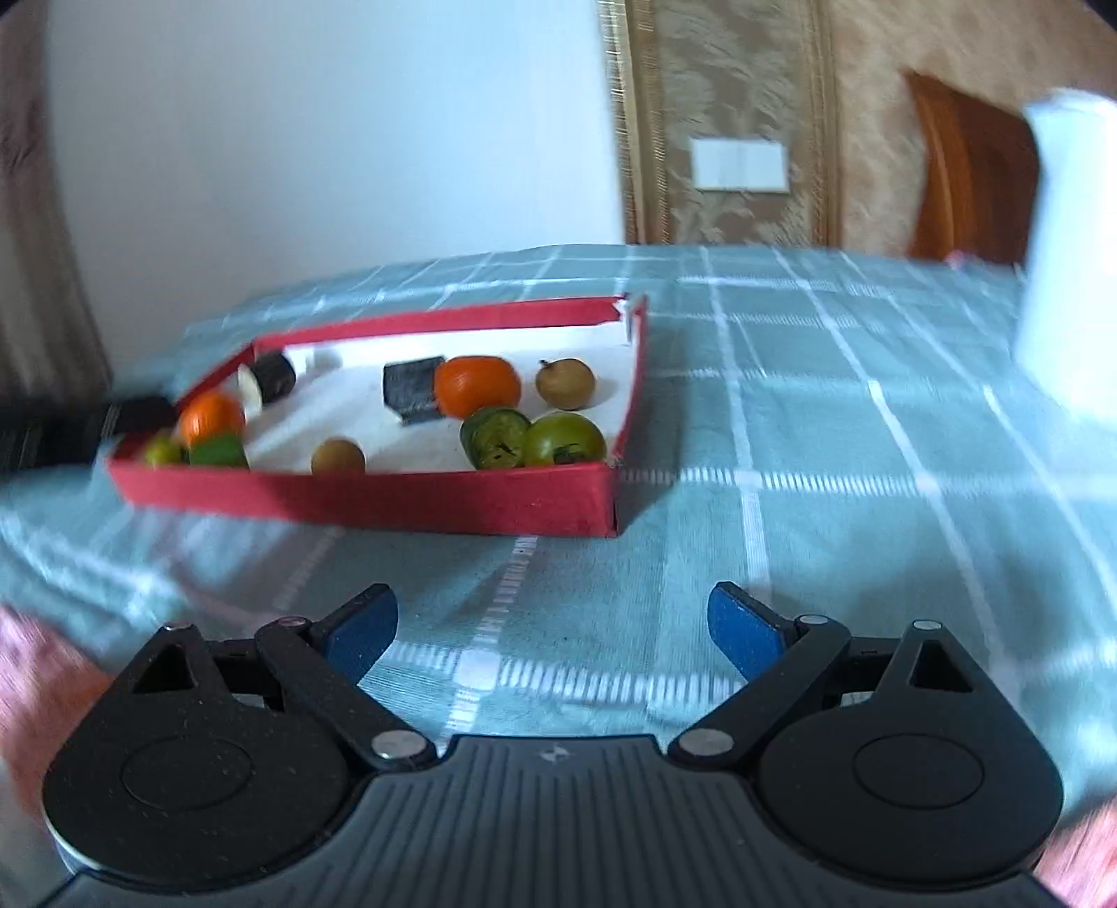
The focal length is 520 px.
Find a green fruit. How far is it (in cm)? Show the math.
Location: (560, 436)
Endpoints: (524, 440), (602, 436)
Span in the image = sqrt((602 - 524)^2 + (440 - 436)^2) = 78 px
True span: about 3.2 cm
Depth = focal length * true span / span in the image = 520 * 3.2 / 78 = 21.3 cm
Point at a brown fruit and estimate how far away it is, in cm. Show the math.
Location: (564, 383)
Endpoints: (535, 384), (595, 384)
Span in the image = 595 - 535 = 60 px
True span: about 3.1 cm
Depth = focal length * true span / span in the image = 520 * 3.1 / 60 = 26.9 cm
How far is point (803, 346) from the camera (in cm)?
32.7
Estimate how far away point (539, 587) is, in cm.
18.2
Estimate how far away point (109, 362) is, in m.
0.913
